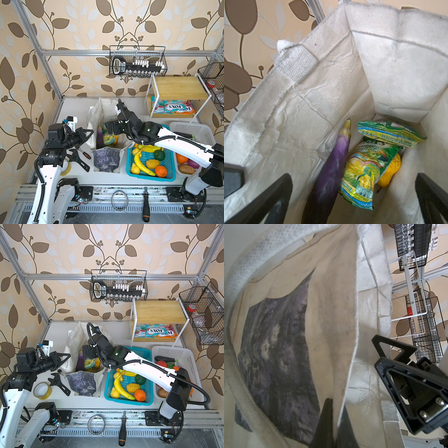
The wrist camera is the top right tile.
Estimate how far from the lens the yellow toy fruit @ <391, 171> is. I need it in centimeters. ~27.0 cm
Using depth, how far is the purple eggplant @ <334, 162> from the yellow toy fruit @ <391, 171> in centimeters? ~13.1 cm
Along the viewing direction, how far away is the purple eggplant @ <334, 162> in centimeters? ~25.6 cm
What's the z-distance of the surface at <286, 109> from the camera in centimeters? ~18.0 cm
